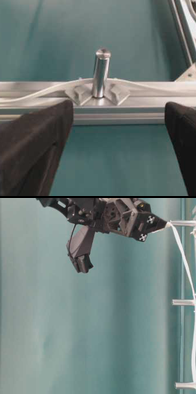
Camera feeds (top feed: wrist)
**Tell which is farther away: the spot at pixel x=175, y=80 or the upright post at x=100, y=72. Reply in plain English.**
Seen from the camera, of the spot at pixel x=175, y=80 and the upright post at x=100, y=72 the further one is the spot at pixel x=175, y=80.

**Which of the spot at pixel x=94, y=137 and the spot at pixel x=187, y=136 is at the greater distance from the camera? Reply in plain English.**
Of the spot at pixel x=94, y=137 and the spot at pixel x=187, y=136, the camera is farther from the spot at pixel x=94, y=137.

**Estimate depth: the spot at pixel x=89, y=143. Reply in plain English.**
The spot at pixel x=89, y=143 sits 336 mm from the camera.

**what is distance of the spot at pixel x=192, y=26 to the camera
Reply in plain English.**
The spot at pixel x=192, y=26 sits 409 mm from the camera.

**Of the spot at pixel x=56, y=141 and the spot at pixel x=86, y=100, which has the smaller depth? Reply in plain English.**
Between the spot at pixel x=56, y=141 and the spot at pixel x=86, y=100, the one closer to the camera is the spot at pixel x=56, y=141.

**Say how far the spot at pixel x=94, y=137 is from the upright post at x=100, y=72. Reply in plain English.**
The estimated distance from the upright post at x=100, y=72 to the spot at pixel x=94, y=137 is 70 mm.

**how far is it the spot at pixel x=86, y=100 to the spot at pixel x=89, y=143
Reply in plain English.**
A string stretched from the spot at pixel x=86, y=100 to the spot at pixel x=89, y=143 would measure 41 mm.

